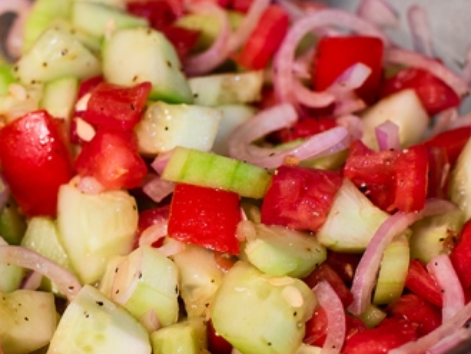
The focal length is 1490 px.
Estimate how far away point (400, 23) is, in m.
0.476
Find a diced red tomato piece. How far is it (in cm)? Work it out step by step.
Pixel: (35, 161)
Opposite edges: (29, 113), (40, 215)
Size in the image = √((40 - 29)² + (215 - 113)²) = 103 px
Physical size ≈ 2.8 cm
Distance = focal length × physical size / size in the image = 1490 × 2.8 / 103 = 40.5 cm
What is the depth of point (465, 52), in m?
0.458
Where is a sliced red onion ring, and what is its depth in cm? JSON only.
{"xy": [7, 258], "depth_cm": 38.6}
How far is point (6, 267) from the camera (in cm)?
38.8
